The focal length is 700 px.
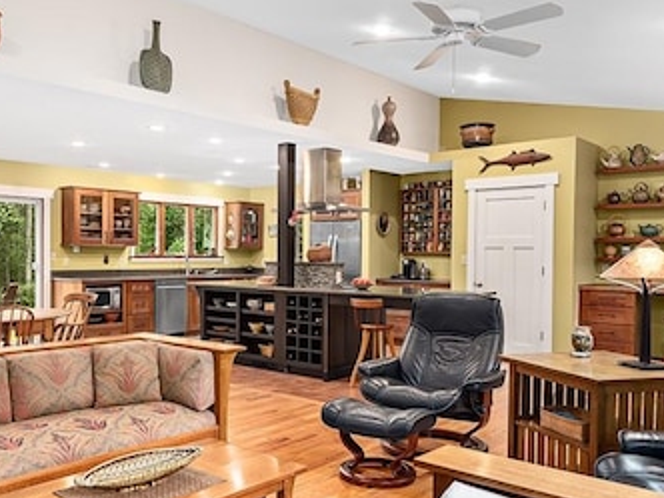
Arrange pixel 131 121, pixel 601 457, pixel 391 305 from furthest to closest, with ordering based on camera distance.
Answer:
1. pixel 391 305
2. pixel 131 121
3. pixel 601 457

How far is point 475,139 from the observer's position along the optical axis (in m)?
8.26

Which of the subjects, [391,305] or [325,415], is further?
[391,305]

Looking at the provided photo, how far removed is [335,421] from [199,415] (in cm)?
76

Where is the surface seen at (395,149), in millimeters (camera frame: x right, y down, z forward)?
(674, -1105, 7973)

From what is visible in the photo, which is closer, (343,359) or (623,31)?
(623,31)

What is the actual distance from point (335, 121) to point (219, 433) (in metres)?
4.09

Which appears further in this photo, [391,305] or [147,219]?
[147,219]

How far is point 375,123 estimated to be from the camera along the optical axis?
25.6 feet

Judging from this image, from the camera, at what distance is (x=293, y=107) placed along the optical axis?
637 centimetres

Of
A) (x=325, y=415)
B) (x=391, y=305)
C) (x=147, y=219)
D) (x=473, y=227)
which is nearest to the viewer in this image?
(x=325, y=415)

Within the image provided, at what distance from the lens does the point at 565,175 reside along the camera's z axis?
25.6ft

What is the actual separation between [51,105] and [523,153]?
5073 millimetres

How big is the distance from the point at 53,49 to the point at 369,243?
227 inches

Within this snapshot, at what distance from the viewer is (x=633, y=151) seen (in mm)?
8252

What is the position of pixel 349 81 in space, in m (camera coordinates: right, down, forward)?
(0.15, -1.72, 7.35)

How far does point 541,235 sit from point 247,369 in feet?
11.6

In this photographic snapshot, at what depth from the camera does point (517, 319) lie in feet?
26.7

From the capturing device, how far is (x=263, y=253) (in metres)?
12.3

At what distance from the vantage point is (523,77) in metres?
6.86

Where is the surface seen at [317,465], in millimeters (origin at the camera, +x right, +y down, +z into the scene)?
(-98, 1269, 4076)

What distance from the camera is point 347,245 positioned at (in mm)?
9906

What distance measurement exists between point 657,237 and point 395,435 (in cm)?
572
